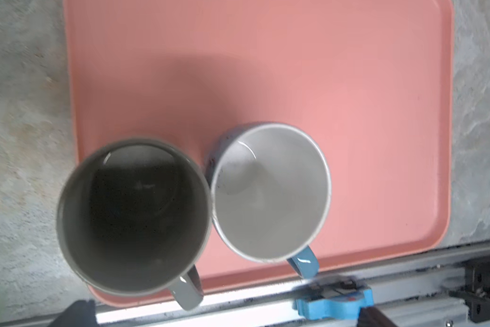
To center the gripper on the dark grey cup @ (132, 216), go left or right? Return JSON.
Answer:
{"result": "left"}
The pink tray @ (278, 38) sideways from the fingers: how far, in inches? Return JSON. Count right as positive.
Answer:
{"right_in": 2}
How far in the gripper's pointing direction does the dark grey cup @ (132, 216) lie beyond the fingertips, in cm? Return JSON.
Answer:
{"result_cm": 15}
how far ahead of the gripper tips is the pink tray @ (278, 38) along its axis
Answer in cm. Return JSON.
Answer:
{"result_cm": 24}
